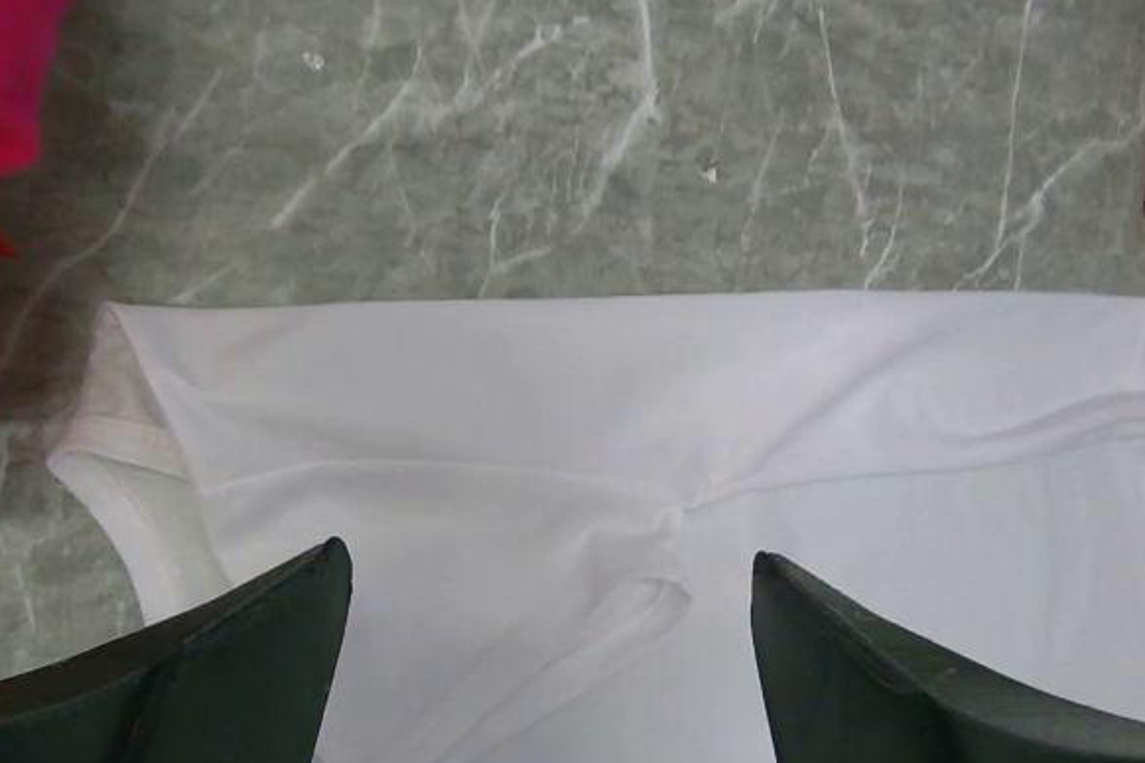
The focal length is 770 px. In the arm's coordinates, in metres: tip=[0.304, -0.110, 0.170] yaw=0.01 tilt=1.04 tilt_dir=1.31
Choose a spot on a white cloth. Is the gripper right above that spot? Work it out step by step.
White cloth: at (556, 480)
Spot straight below the gripper: (387, 557)
Gap right in the image ≈ 0.067 m
Gap up in the image ≈ 0.033 m
Image right, in the arm's axes = (cos(yaw), sin(yaw)) = (cos(0.01), sin(0.01)) = (1.000, 0.010)
Image up, in the arm's axes = (-sin(yaw), cos(yaw)) = (-0.010, 1.000)
Move = gap right × image right + gap up × image up = 0.067 × (1.000, 0.010) + 0.033 × (-0.010, 1.000) = (0.067, 0.034) m
Target = tip + move = (0.304, -0.110) + (0.067, 0.034) = (0.371, -0.076) m
Length of the move = √(0.067² + 0.034²) = 0.075 m
Lined up (within 0.02 m)? 0.075 ≥ 0.02, so no
